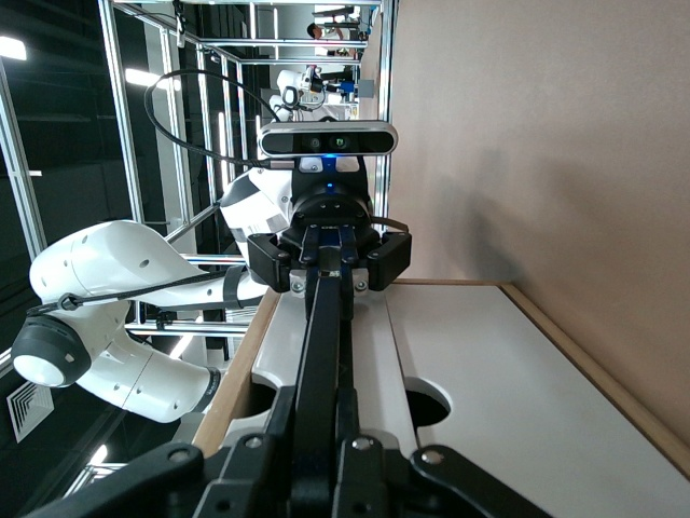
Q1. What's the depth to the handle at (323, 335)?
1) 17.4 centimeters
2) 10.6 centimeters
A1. 1

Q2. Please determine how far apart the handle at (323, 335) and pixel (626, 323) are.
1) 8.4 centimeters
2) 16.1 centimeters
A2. 2

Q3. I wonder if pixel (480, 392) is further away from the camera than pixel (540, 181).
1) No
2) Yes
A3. 1

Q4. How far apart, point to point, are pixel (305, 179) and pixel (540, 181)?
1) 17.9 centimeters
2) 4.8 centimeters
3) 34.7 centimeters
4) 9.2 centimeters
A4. 1

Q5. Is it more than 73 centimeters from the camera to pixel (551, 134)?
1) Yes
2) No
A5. 2

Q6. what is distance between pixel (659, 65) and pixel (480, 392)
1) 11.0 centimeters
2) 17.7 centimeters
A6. 2

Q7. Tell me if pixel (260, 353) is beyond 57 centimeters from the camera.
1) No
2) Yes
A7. 1

